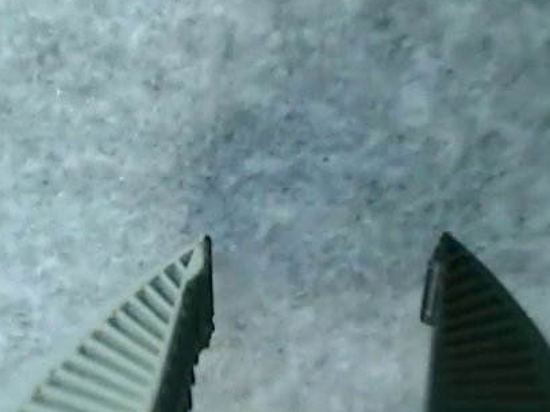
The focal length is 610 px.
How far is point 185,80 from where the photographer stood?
12.2cm

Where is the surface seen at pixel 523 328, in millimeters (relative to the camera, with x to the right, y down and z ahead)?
(40, 20, 100)

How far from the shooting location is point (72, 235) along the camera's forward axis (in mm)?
136

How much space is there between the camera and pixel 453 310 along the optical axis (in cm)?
10.7

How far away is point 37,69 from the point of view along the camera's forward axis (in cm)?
12.4

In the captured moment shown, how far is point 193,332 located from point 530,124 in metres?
0.076

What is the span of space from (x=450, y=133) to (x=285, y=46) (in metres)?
0.037

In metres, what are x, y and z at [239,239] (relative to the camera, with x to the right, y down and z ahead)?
(-0.008, 0.007, 0.133)

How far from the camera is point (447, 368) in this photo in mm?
94

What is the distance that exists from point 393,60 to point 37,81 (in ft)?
0.237

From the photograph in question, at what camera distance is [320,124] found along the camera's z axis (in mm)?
123

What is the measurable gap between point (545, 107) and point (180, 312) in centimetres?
7.9

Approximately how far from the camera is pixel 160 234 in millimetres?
134

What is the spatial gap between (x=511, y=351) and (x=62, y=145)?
9.5 centimetres

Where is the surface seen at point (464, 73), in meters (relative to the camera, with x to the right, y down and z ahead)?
(0.036, -0.026, 0.117)

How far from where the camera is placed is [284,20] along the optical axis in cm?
11.7

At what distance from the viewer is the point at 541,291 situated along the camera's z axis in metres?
0.130

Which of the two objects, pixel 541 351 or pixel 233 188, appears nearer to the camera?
pixel 541 351

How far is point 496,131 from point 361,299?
0.149 feet
